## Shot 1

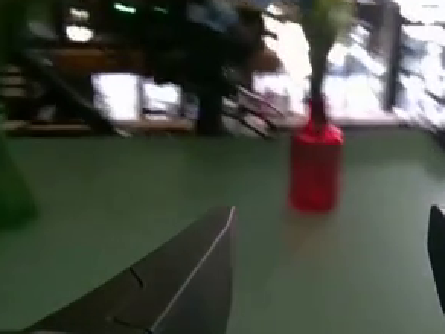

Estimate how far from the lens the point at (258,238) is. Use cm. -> ~49.2 cm
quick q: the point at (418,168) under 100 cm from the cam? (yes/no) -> Yes
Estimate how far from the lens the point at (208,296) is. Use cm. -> ~8.3 cm
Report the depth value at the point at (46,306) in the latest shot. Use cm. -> ~40.7 cm
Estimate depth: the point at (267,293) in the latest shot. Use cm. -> ~40.6 cm
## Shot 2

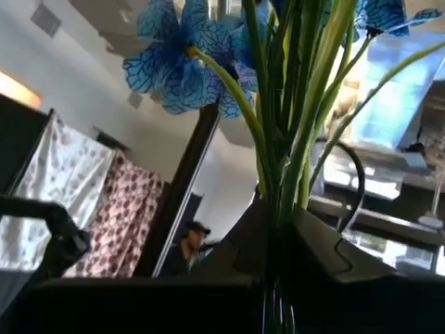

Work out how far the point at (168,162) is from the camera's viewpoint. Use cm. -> ~456.3 cm
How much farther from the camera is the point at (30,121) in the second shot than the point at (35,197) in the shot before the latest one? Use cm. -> 184.1 cm
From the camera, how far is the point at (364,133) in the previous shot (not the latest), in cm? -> ~79.2 cm
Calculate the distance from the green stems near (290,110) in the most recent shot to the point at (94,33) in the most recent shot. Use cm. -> ~459.0 cm
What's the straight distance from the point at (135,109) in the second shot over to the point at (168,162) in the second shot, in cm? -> ~111.6 cm
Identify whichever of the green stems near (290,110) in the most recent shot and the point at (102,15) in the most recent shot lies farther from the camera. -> The point at (102,15) in the most recent shot
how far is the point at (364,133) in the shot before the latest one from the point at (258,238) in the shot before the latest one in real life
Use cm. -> ~38.1 cm
